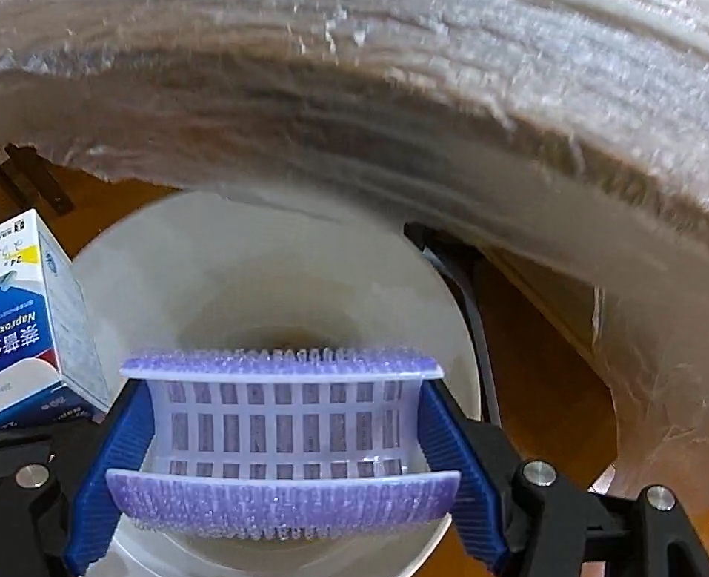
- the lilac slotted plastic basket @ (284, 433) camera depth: 107 mm
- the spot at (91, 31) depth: 130 mm
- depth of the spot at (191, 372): 101 mm
